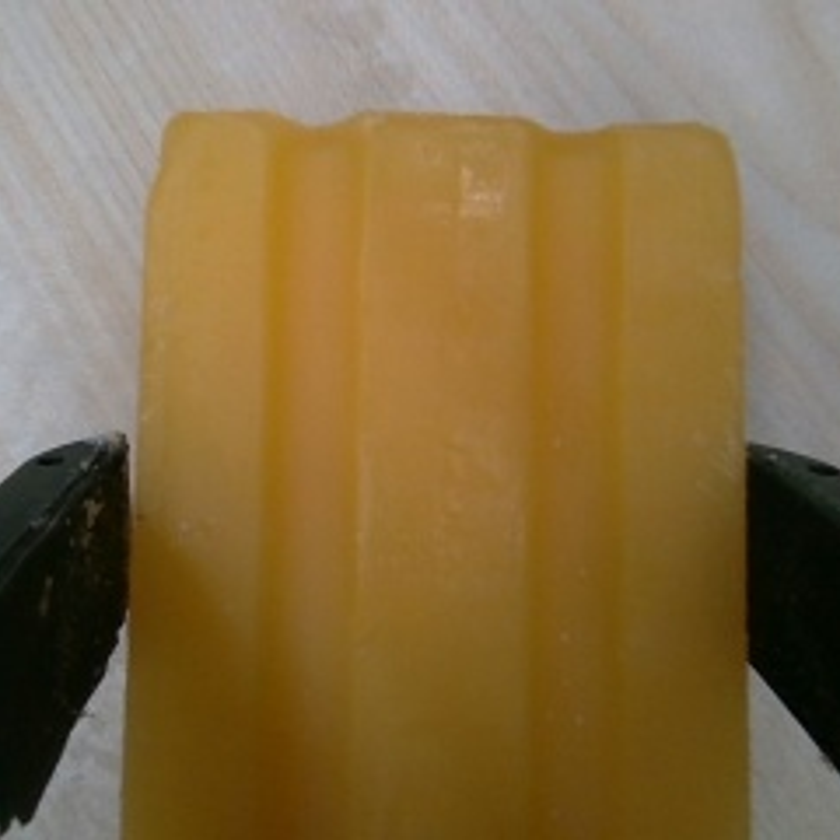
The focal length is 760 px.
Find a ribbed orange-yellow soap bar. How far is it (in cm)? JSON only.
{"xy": [435, 586], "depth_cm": 7.6}
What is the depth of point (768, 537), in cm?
8.3
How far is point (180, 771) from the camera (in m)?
0.077
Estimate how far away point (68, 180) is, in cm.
11.9
